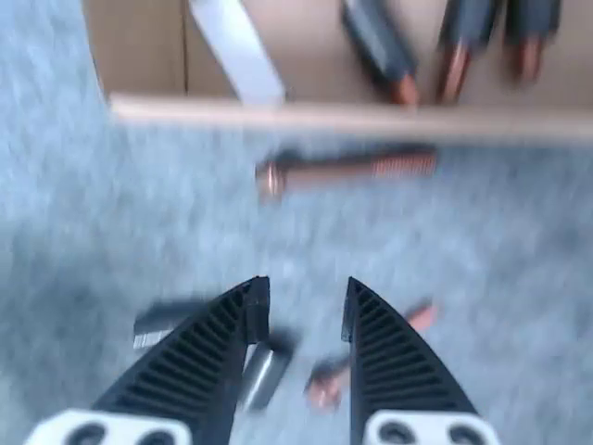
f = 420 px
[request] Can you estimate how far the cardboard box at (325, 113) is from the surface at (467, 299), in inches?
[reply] 5.0 in
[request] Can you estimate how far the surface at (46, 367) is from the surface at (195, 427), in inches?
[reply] 7.1 in
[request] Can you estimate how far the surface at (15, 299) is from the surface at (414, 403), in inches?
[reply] 8.1 in
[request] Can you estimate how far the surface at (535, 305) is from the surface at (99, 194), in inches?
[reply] 8.1 in
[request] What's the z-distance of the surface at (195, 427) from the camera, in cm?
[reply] 7.8 cm
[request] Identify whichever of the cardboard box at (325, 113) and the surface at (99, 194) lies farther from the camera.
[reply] The surface at (99, 194)
